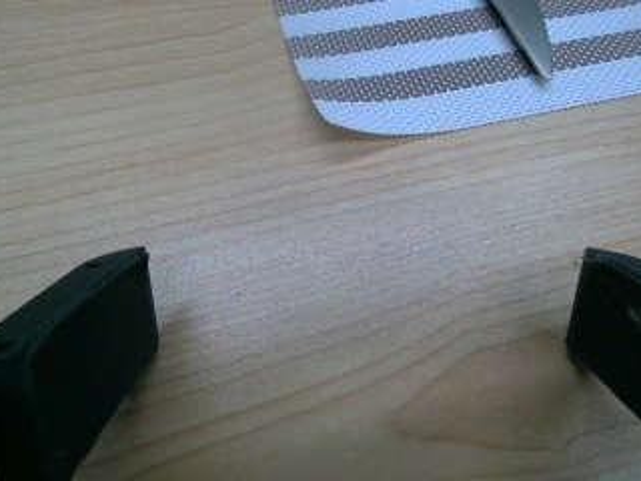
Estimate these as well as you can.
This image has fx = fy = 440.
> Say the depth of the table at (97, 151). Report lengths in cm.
Roughly 11.8cm.
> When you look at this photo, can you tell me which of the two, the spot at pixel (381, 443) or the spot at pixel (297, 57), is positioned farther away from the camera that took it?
The spot at pixel (297, 57) lies farther out.
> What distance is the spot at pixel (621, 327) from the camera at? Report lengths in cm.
I'd estimate 7.4cm.
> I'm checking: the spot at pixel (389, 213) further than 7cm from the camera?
yes
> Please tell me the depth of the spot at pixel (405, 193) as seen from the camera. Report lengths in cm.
Estimated at 11.4cm.
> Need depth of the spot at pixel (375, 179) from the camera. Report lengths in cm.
Depth: 11.6cm.
